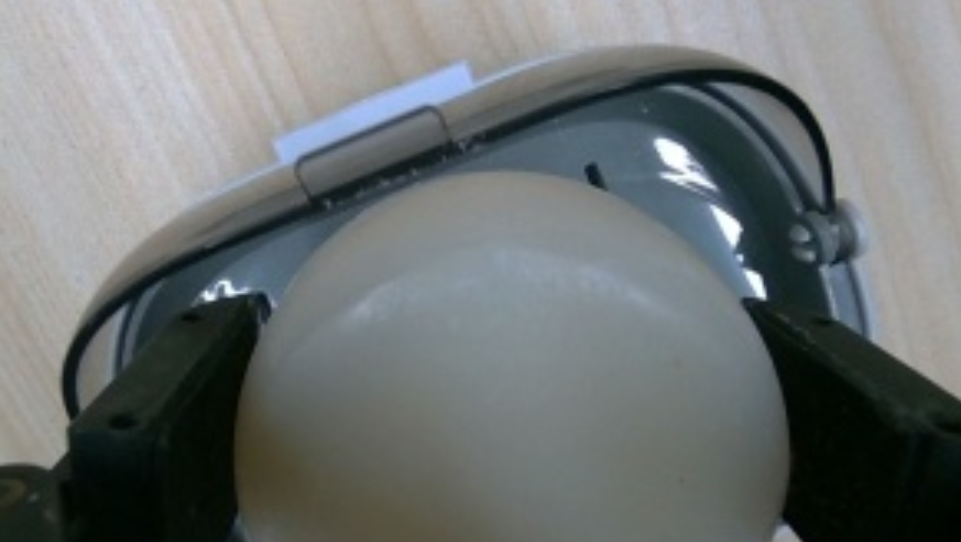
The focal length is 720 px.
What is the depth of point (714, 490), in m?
0.078
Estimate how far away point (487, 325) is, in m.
0.073
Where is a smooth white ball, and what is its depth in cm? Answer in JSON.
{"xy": [513, 424], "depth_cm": 7.5}
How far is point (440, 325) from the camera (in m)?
0.073
